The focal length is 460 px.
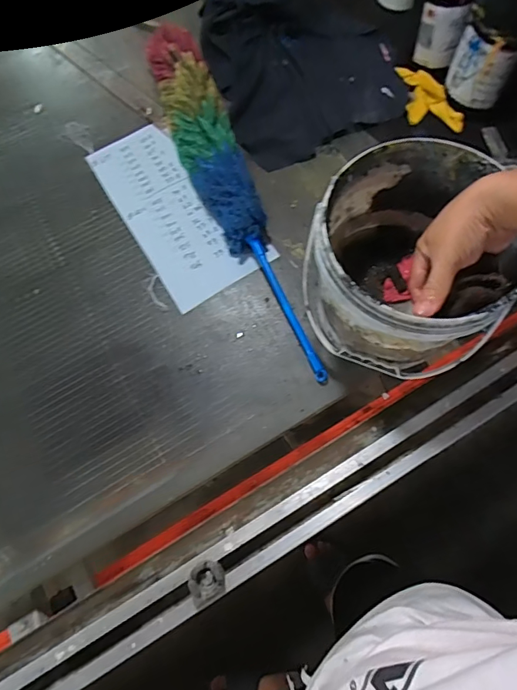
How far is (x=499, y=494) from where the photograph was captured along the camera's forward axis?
1.48 m

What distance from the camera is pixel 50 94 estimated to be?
0.82m

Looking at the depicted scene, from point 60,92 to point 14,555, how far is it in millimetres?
756

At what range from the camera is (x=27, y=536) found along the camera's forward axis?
58.3cm

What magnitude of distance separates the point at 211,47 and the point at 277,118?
21.6cm

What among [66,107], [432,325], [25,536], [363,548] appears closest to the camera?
[432,325]

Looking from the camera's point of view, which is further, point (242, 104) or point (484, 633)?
point (242, 104)

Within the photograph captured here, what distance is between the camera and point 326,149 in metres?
0.76

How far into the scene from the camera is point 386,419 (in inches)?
23.89

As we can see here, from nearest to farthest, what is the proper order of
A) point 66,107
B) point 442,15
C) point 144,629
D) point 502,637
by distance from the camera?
point 502,637 → point 144,629 → point 442,15 → point 66,107

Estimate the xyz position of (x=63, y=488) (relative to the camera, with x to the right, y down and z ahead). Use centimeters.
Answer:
(-25.7, 18.9, 60.1)

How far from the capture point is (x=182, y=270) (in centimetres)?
69.0

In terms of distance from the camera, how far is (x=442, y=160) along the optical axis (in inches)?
20.53

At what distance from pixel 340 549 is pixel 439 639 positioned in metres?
0.97

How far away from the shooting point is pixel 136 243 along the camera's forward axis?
712 millimetres

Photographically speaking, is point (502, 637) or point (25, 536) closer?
point (502, 637)

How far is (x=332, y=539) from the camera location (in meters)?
1.33

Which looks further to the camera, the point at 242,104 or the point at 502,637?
the point at 242,104

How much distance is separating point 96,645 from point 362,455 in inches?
14.86

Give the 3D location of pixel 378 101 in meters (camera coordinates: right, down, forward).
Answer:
(0.201, -0.406, 0.764)

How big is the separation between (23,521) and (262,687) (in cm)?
92.9

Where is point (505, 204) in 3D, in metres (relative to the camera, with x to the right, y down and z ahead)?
(0.217, -0.124, 0.401)

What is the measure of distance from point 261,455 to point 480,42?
1071 mm
